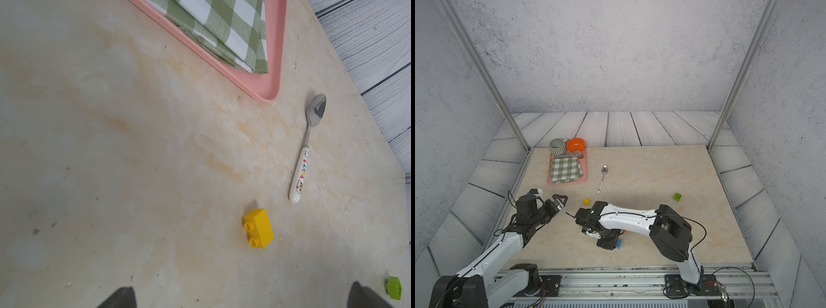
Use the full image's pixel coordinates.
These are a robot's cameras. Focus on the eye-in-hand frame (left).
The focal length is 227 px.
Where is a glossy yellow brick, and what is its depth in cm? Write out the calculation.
Location: (259, 227)
Edges: (246, 233), (270, 224)
Apparent size = √((270 - 246)² + (233 - 224)²) = 26 px
True size ≈ 2.6 cm
Depth = focal length · true size / apparent size = 227 · 2.6 / 26 = 22.7 cm
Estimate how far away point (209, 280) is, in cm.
19.3
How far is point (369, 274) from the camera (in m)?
0.45
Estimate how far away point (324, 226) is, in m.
0.35
